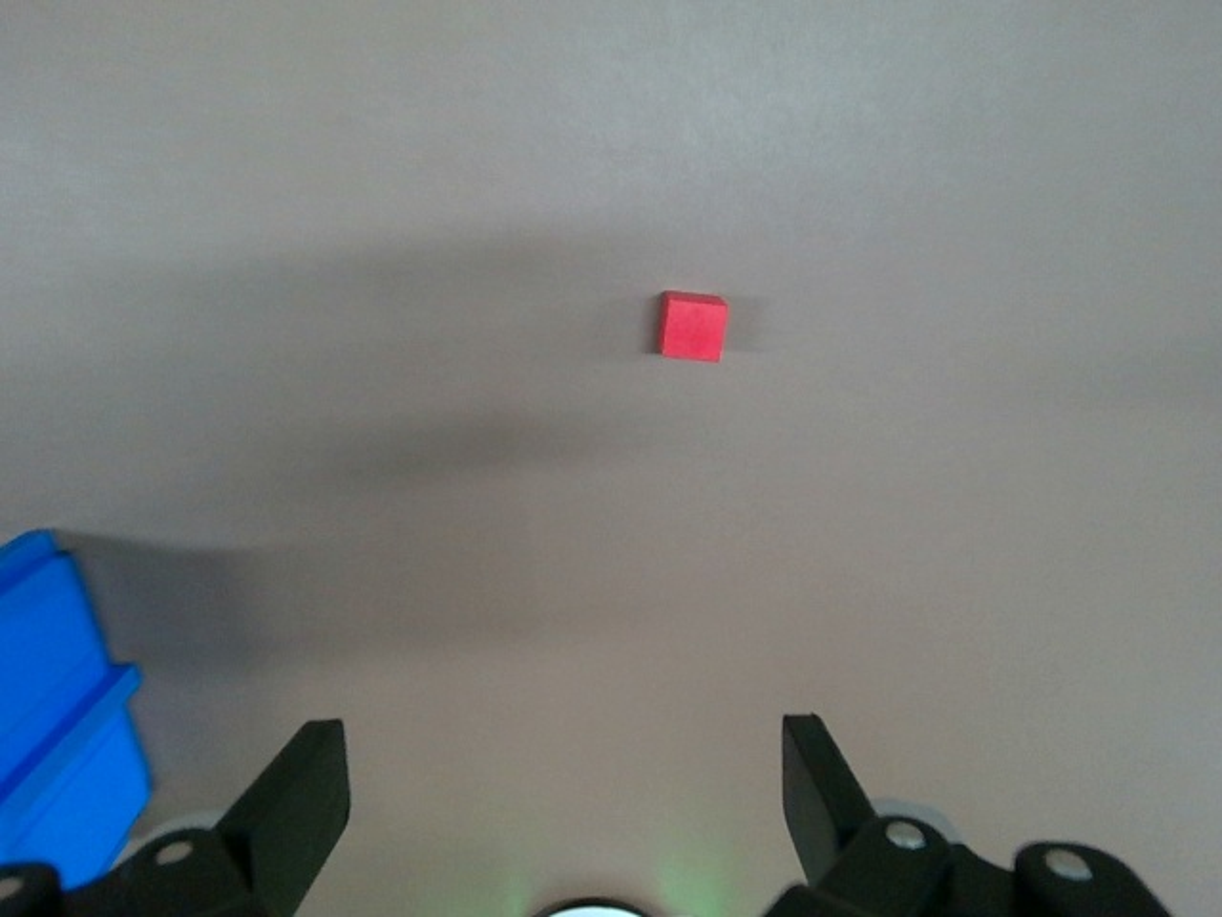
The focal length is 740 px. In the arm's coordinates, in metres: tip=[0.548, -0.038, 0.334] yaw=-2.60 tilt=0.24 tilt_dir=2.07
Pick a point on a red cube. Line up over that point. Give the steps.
Red cube: pixel (694, 316)
Spot straight below the gripper: (599, 371)
Error right in the image ≈ 0.058 m
Error up in the image ≈ 0.040 m
Image right, in the arm's axes = (cos(yaw), sin(yaw)) = (cos(-2.60), sin(-2.60)) = (-0.857, -0.516)
Image up, in the arm's axes = (-sin(yaw), cos(yaw)) = (0.516, -0.857)
Move = error right × image right + error up × image up = 0.058 × (-0.857, -0.516) + 0.040 × (0.516, -0.857) = (-0.029, -0.064) m
New position = tip + move = (0.548, -0.038) + (-0.029, -0.064) = (0.519, -0.102) m
Distance to move = √((-0.029)² + (-0.064)²) = 0.070 m
Already lined up (within 0.02 m)? 0.070 ≥ 0.02, so no
